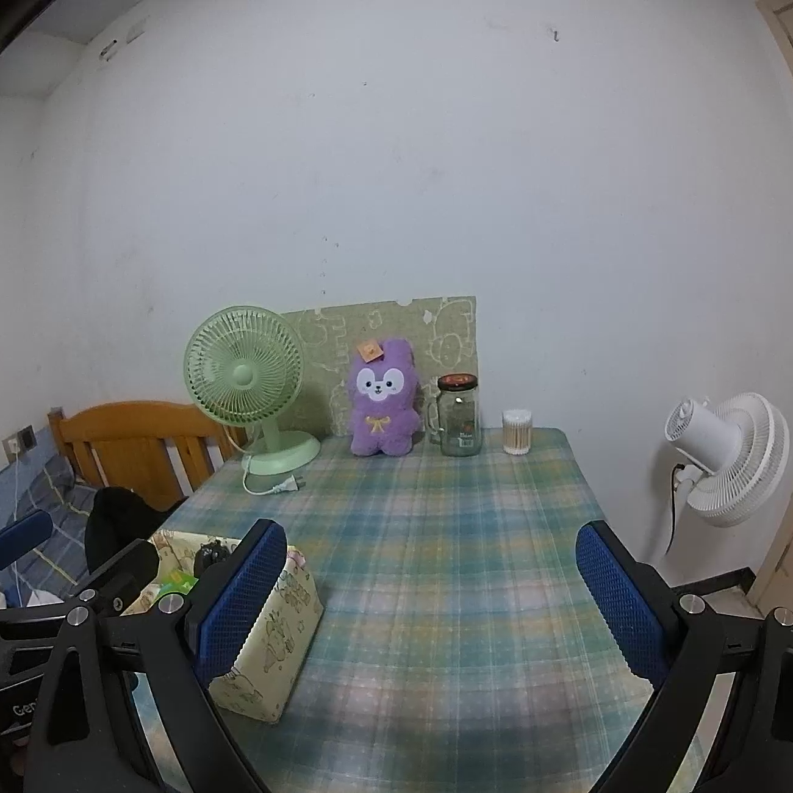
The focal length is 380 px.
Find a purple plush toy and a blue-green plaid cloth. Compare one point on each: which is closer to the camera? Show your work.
Purple plush toy: at (383, 387), depth ≈ 68.8 cm
Blue-green plaid cloth: at (465, 662), depth ≈ 29.8 cm
Compare the depths: 29.8 < 68.8
Answer: blue-green plaid cloth
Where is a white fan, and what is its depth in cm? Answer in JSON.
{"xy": [736, 447], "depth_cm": 54.7}
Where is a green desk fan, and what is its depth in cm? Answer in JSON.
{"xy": [244, 367], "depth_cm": 55.2}
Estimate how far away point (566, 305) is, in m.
0.69
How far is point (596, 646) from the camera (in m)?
0.29
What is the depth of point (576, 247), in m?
0.64
